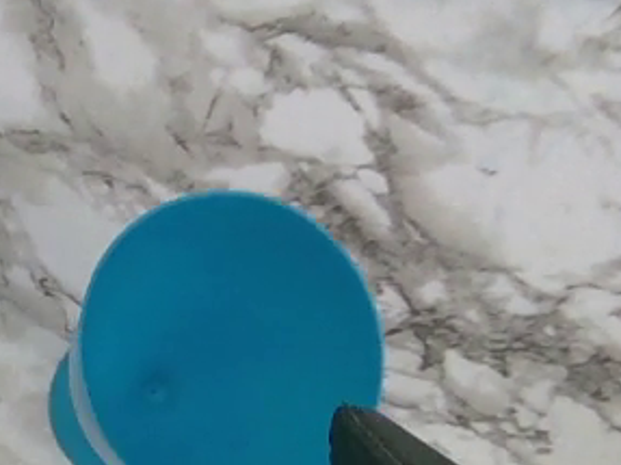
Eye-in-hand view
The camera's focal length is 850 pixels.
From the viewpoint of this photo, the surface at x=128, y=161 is 38.9 cm away.
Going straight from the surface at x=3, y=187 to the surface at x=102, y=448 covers 20.1 cm.
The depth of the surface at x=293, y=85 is 42.8 cm.
